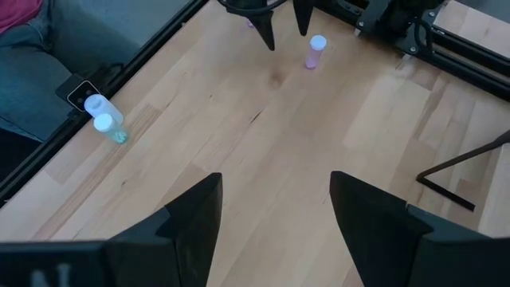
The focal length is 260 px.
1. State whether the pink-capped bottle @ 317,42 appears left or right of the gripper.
Right!
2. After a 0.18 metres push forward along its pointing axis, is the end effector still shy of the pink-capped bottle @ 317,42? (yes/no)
yes
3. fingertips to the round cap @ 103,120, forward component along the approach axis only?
It's 0.259 metres.
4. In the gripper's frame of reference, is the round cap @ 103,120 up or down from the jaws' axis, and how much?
The up/down offset of the round cap @ 103,120 from the tool axis, in the gripper's own frame, is 0.045 metres down.
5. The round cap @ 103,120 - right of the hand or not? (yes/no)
no
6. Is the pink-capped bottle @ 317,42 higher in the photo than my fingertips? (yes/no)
Yes.
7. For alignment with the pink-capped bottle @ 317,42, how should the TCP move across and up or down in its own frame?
Move the gripper 0.093 metres to the right and 0.061 metres up.
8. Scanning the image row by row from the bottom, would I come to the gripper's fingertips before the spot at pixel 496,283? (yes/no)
No.
